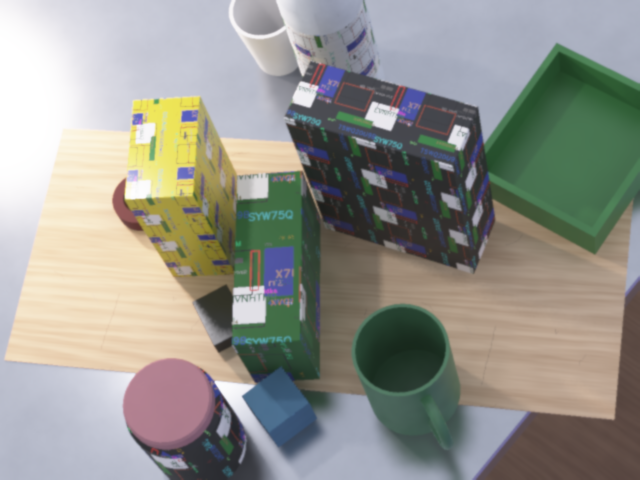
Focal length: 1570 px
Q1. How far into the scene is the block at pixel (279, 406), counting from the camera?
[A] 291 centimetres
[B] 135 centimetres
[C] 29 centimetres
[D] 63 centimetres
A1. B

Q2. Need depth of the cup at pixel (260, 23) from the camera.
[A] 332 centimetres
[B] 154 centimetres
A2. B

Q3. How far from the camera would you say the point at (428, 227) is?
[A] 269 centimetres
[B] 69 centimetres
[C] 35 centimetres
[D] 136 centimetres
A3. D

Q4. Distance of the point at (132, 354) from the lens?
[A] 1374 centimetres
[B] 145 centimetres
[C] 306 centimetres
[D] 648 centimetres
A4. B

